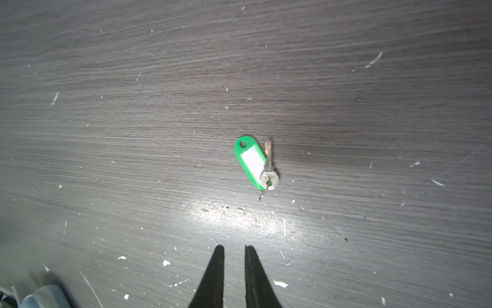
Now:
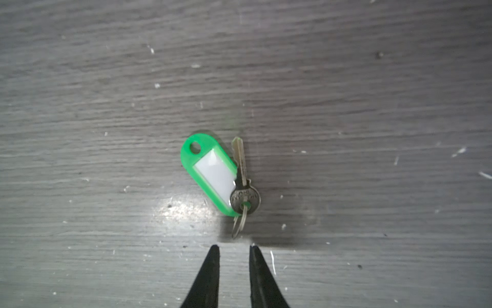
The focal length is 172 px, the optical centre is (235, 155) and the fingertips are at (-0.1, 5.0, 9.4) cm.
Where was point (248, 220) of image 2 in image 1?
[270, 194]
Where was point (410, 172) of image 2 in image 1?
[381, 174]
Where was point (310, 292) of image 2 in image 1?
[309, 255]
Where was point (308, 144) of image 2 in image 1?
[312, 148]
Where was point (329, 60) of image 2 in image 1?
[326, 101]
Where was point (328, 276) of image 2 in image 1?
[322, 243]
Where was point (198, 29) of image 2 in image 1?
[253, 80]
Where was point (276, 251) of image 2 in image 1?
[286, 219]
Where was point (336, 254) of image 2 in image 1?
[329, 227]
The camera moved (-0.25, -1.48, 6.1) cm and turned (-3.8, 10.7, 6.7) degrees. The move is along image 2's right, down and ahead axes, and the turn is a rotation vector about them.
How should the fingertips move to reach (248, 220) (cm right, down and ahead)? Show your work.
Same point in image 1: (270, 194)
Lens distortion: small
With the camera's turn undone = (270, 194) rotated by (3.8, -10.7, -6.7) degrees = (241, 179)
Disparity in y = 179 - 220 = -41 px
Pixels from centre = 179 - 155 = 24 px
Depth = (focal length * move down - pixels from centre * move ahead) / disparity = (172 * (-1.48) - 24 * 6.1) / (-41) = (-254.56 - 146.4) / (-41) = -400.96 / (-41) = 9.8 cm
Right of the camera: about 0.8 cm
Down from the camera: about 3.5 cm
From the fingertips = (right, down, depth) - fingertips = (0.8, 3.5, 9.8) - (-0.1, 5.0, 9.4) = (0.9, -1.5, 0.4) cm
Between the fingers? maybe
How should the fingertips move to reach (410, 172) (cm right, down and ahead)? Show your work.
Same point in image 1: (381, 174)
Lens distortion: small
With the camera's turn undone = (381, 174) rotated by (3.8, -10.7, -6.7) degrees = (333, 148)
Disparity in x = 333 - 410 = -77 px
Pixels from centre = 333 - 235 = 98 px
Depth = (focal length * move right - pixels from centre * move ahead) / disparity = (172 * (-0.25) - 98 * 6.1) / (-77) = (-43 - 597.8) / (-77) = -640.8 / (-77) = 8.3 cm
Right of the camera = (x - centre x) * depth / focal length = (410 - 235) * 8.3 / 172 = 8.4 cm
Down from the camera = (y - centre y) * depth / focal length = (172 - 155) * 8.3 / 172 = 0.8 cm
From the fingertips = (right, down, depth) - fingertips = (8.4, 0.8, 8.3) - (-0.1, 5.0, 9.4) = (8.5, -4.2, -1.1) cm
Between the fingers? no
